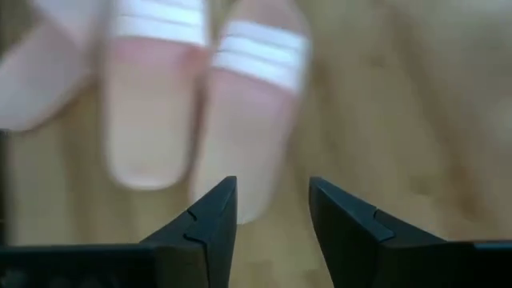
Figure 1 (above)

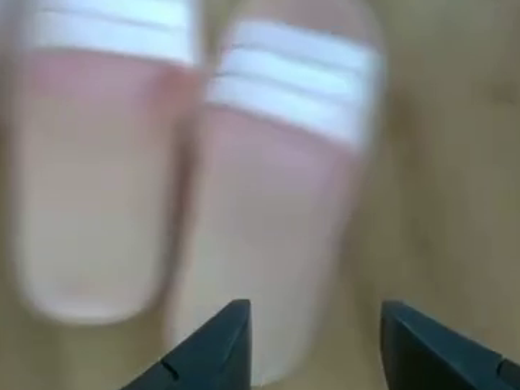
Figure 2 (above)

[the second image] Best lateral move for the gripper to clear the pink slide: right.
